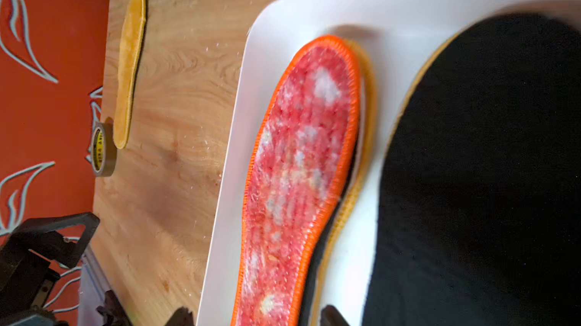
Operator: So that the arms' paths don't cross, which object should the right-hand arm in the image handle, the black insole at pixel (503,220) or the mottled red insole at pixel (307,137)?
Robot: The black insole
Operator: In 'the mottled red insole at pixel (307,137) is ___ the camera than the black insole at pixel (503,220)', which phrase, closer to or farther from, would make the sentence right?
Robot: Farther from
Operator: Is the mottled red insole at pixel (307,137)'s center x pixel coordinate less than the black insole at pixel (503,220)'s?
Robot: Yes
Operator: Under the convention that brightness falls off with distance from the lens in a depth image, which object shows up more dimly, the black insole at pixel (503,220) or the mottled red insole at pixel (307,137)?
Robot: The mottled red insole
